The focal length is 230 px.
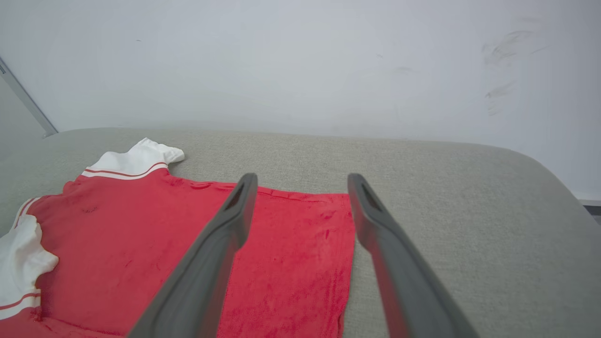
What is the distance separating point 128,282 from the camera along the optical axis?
232mm

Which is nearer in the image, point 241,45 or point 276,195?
point 276,195

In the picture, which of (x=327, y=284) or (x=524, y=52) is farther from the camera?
(x=524, y=52)

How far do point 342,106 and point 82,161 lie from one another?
0.568 meters

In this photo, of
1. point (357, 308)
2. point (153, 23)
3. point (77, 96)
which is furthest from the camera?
point (77, 96)

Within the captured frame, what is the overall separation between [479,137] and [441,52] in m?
0.235

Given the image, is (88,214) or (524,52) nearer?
(88,214)

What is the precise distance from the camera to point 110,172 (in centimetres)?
37.9

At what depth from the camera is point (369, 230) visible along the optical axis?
81 mm

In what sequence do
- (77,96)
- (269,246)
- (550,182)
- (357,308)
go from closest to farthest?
(357,308)
(269,246)
(550,182)
(77,96)

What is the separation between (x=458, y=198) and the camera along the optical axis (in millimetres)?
286

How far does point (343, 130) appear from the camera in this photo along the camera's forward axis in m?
0.614

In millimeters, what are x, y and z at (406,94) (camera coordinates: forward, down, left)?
(523, -166, -249)

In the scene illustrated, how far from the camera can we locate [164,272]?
237mm

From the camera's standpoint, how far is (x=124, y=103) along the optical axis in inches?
28.43

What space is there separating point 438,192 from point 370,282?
0.526 feet

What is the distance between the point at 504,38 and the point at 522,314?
0.486 m

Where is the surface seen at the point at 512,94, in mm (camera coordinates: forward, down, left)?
(473, -154, -459)

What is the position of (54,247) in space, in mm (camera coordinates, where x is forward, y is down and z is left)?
(272, 103, 308)

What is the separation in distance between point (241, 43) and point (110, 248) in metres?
0.478

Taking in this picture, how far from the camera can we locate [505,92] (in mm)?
474

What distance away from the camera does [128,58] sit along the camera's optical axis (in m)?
0.619

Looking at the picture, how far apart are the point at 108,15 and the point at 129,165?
1.478ft
